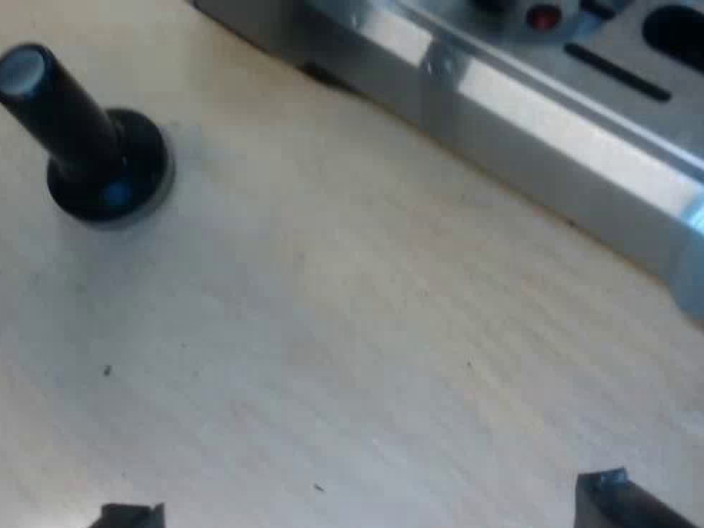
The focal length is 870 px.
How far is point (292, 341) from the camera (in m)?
0.317
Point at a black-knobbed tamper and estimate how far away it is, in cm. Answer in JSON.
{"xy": [82, 136], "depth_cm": 32.0}
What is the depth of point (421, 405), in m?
0.299
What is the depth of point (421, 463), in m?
0.292
